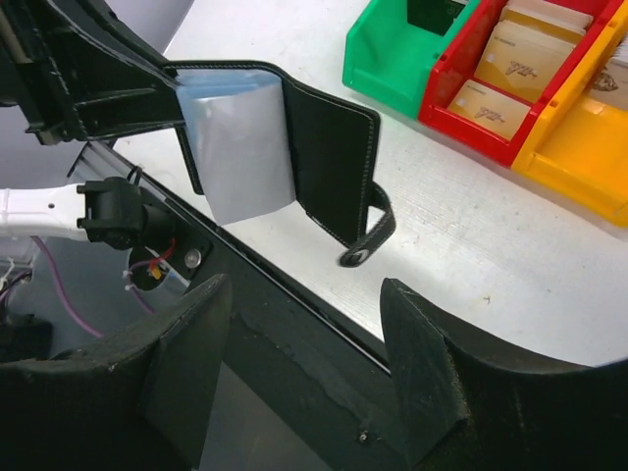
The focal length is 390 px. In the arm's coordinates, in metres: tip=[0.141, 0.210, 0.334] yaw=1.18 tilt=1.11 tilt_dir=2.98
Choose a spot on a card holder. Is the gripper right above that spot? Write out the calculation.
Card holder: at (332, 131)
Going straight down, the gripper lands at: (427, 302)
Error right in the image ≈ -0.004 m
Error up in the image ≈ 0.083 m
Image right, in the arm's axes = (cos(yaw), sin(yaw)) = (cos(1.18), sin(1.18)) = (0.381, 0.925)
Image up, in the arm's axes = (-sin(yaw), cos(yaw)) = (-0.925, 0.381)
Move = error right * image right + error up * image up = -0.004 * (0.381, 0.925) + 0.083 * (-0.925, 0.381) = (-0.078, 0.028) m
Target = tip + move = (0.141, 0.210) + (-0.078, 0.028) = (0.063, 0.238) m
Length of the move = sqrt((-0.078)^2 + 0.028^2) = 0.083 m
Lined up (within 0.02 m)? 0.083 >= 0.02, so no
